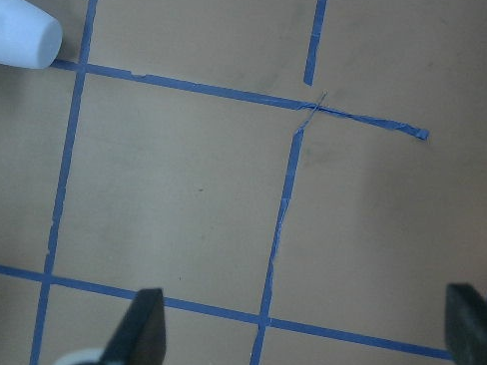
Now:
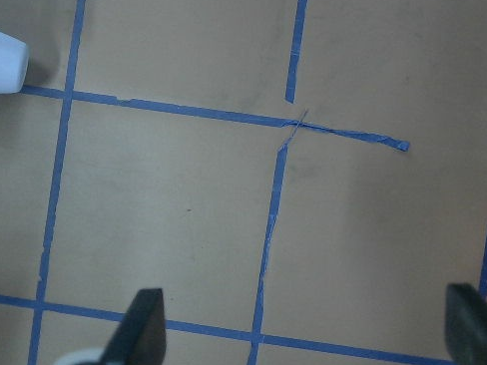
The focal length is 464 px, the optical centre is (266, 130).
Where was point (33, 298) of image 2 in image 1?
[41, 271]
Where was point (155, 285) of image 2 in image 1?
[163, 264]
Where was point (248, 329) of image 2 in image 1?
[256, 312]
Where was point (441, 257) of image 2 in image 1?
[454, 249]
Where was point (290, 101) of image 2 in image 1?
[309, 83]
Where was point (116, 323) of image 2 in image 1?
[123, 300]
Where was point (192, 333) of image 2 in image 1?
[198, 313]
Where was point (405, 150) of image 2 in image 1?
[424, 138]
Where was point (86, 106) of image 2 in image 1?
[100, 79]
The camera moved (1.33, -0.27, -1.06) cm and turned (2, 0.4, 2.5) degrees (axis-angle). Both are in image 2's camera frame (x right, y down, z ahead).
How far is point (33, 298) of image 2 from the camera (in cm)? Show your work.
Same point in image 1: (41, 271)
Lens distortion: small
With the camera's turn undone = (41, 271) rotated by (-2, -0.4, -2.5) degrees = (41, 299)
Shift in x = 41 - 33 = 8 px, too small to triangulate
Depth ≈ 51.6 cm
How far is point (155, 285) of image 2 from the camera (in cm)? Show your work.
Same point in image 1: (163, 264)
Lens distortion: small
With the camera's turn undone = (163, 264) rotated by (-2, -0.4, -2.5) degrees = (165, 286)
Shift in x = 165 - 155 = 10 px
Pixels from centre = 165 - 266 = -101 px
Depth = (focal length × move right - pixels from centre × move ahead) / shift = (464 × 1.33 - (-101) × (-1.06)) / 10 = (617.12 - 107.06) / 10 = 510.06 / 10 = 51.0 cm
